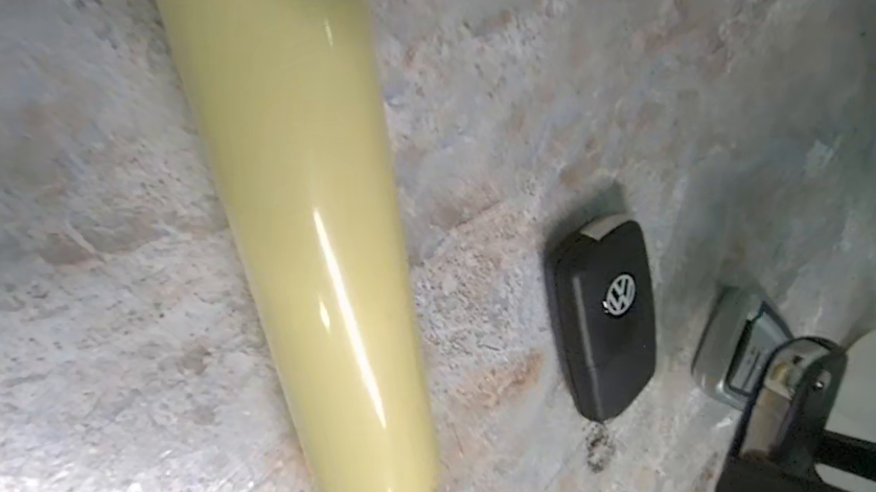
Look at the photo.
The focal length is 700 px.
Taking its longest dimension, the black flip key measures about 6.3 cm.
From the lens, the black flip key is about 20.5 cm away.
